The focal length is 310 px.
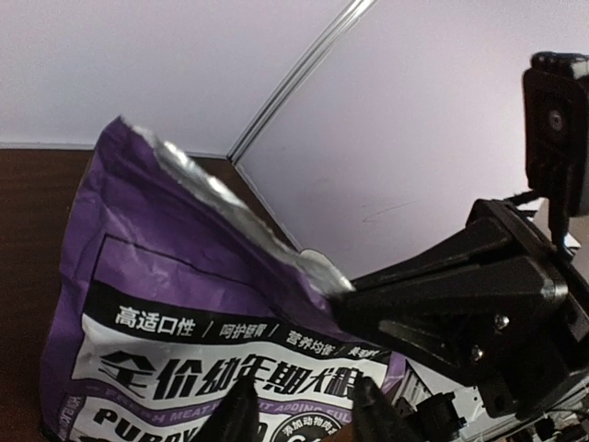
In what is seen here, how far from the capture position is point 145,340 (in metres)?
0.102

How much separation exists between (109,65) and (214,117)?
1.002ft

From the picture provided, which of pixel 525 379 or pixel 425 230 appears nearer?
pixel 525 379

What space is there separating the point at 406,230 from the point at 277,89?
0.476 m

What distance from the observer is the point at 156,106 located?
0.543 m

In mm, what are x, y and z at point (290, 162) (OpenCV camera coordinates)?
(-31, -175, 781)

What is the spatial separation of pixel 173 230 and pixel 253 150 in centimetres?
77.4

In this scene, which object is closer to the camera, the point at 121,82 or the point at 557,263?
the point at 557,263

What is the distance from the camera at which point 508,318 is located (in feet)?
0.307

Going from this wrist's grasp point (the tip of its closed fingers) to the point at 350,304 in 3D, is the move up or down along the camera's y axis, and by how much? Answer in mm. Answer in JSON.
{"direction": "up", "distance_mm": 26}

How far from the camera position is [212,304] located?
112 mm

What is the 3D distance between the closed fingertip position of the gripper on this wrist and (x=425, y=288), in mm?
55

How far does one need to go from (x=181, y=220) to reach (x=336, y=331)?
0.078 meters

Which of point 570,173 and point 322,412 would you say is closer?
point 570,173

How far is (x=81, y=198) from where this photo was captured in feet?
0.274

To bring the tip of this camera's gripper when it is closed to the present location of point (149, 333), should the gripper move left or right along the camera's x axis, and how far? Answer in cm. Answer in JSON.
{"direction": "left", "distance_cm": 5.8}

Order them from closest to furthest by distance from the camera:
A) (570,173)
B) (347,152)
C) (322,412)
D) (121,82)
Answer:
1. (570,173)
2. (322,412)
3. (121,82)
4. (347,152)

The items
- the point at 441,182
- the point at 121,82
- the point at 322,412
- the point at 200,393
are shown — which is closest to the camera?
the point at 200,393

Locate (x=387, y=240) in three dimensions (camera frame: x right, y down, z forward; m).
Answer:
(0.192, 0.023, 0.675)

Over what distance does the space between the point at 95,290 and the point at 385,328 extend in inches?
4.18

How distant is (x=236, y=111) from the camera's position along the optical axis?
0.717m

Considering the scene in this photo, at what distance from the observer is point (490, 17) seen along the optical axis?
49.0 centimetres

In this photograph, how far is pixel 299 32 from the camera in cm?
62.3

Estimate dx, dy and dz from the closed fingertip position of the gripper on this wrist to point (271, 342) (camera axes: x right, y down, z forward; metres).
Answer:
(-0.015, -0.001, 0.045)

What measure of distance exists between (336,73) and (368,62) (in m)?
0.086

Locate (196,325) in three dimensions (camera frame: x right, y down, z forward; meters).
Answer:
(-0.041, 0.036, 0.111)

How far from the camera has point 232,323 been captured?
120 mm
